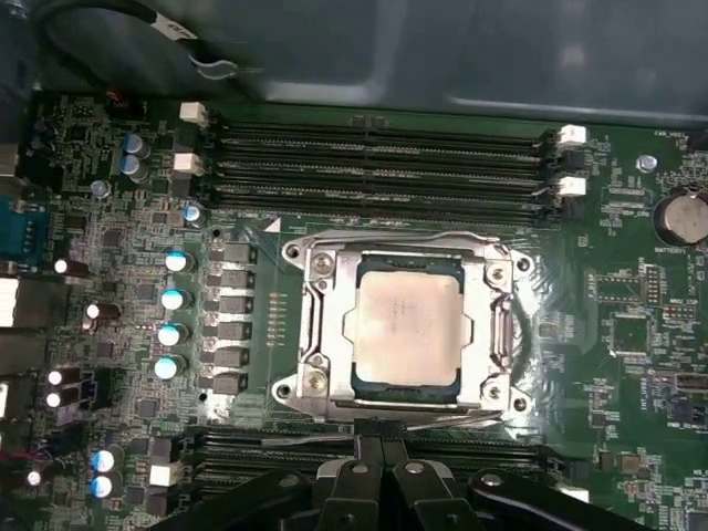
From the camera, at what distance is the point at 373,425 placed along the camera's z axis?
0.166m

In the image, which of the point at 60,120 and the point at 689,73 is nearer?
the point at 689,73

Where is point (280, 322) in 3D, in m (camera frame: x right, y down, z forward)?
(-0.030, 0.021, 0.179)

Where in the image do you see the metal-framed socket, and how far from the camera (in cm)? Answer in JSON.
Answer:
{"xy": [315, 333], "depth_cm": 17.3}

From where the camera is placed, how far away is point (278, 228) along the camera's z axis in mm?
182

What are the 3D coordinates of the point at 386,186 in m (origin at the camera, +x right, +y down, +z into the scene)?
(0.014, -0.035, 0.183)

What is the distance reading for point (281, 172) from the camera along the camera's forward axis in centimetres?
18.3

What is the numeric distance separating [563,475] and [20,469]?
0.675 feet

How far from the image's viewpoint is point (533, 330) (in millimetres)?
180

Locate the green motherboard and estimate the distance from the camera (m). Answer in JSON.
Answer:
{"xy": [112, 222], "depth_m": 0.182}

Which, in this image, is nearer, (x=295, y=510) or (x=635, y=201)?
(x=295, y=510)

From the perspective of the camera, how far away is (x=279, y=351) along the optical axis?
178mm

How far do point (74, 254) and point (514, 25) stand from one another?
186mm

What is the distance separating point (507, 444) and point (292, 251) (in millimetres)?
117

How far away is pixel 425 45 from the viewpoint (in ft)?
0.479

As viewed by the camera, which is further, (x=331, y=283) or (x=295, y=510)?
(x=331, y=283)

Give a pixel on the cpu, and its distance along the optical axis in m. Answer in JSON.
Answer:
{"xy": [403, 326], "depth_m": 0.171}

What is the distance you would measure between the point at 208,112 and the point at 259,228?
5.0 cm

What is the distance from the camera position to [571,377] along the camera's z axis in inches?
7.01

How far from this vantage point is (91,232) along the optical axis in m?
0.182
